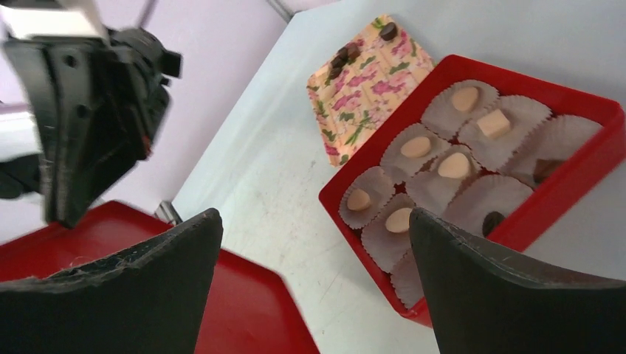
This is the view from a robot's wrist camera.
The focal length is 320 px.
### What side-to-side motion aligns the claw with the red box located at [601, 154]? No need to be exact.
right: 9 in

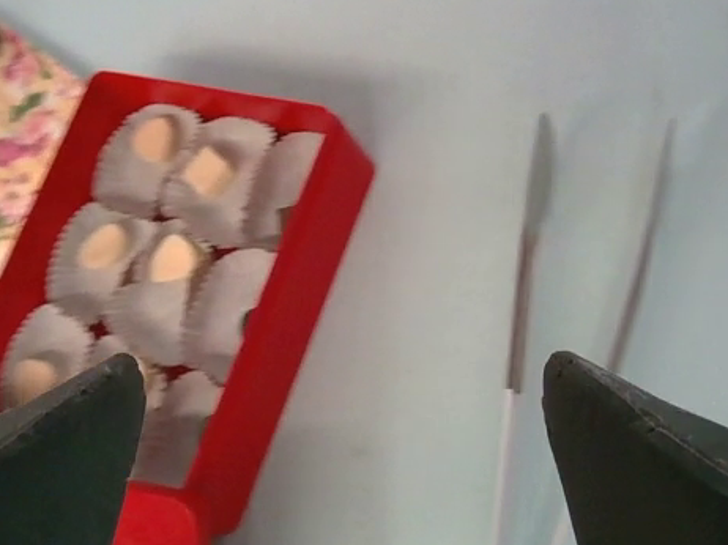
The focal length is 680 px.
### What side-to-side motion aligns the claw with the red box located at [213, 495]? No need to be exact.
left: 3 in

